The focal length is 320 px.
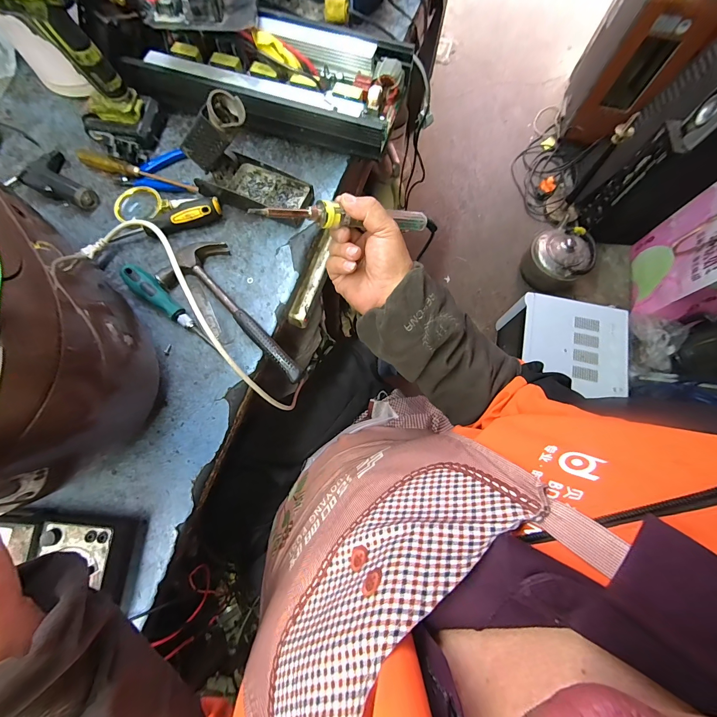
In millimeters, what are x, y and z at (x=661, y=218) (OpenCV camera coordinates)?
(1208, -556, 1274)

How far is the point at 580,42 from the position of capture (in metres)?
1.660

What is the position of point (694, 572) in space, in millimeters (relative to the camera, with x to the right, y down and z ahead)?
(139, 89, 133)

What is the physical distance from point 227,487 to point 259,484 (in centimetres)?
5.0

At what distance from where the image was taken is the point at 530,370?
1.311ft

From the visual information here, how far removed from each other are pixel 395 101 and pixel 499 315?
0.995 m

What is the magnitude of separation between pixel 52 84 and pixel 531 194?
1.671 meters

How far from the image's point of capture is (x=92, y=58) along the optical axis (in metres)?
0.422

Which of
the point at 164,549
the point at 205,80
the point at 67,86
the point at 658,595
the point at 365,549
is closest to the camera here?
the point at 658,595

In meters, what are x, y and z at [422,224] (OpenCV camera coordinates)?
(0.081, -0.169, 0.401)

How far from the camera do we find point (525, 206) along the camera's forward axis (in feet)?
4.922

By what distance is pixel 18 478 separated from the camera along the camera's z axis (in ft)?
1.058

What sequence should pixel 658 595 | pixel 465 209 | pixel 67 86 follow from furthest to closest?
1. pixel 465 209
2. pixel 67 86
3. pixel 658 595

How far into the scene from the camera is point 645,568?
13.8 centimetres

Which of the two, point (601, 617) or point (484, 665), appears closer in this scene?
point (601, 617)

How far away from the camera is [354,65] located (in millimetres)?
521

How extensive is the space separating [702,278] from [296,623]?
1.526m

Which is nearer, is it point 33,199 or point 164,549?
point 164,549

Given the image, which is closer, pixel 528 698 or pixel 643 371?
pixel 528 698

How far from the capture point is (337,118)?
0.462 meters

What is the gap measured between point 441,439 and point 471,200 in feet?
4.951

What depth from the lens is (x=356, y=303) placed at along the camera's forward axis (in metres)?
0.357

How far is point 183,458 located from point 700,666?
44.3 cm
